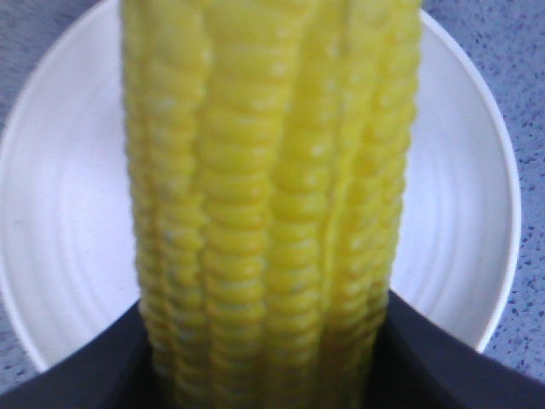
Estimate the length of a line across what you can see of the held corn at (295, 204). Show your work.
Real size ≈ 4.8 cm
Edges: (133, 204), (402, 204)
Size in the image = 402 - 133 = 269 px
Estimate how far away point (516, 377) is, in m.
0.063
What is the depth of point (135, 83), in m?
0.064
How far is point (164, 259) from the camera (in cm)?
7.1
